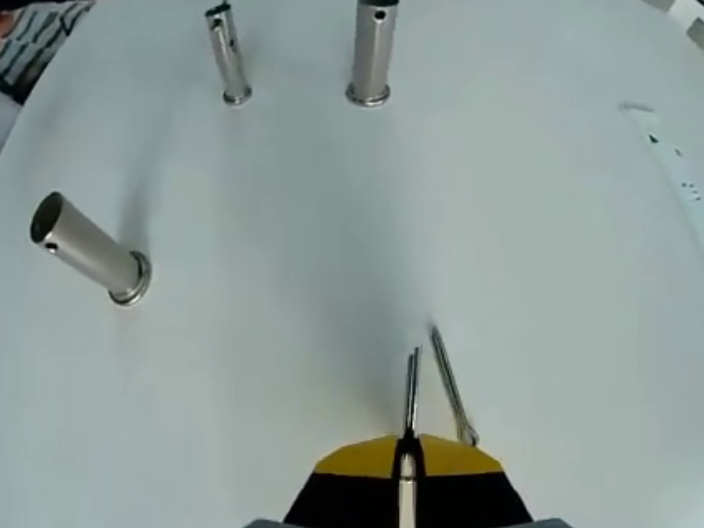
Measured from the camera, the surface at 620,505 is ten centimetres away.
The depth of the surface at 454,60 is twenty-one centimetres.
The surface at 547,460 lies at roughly twelve centimetres from the camera.
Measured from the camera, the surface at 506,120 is nineteen centimetres away.
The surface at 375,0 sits thirteen centimetres from the camera.
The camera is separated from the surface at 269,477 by twelve centimetres.
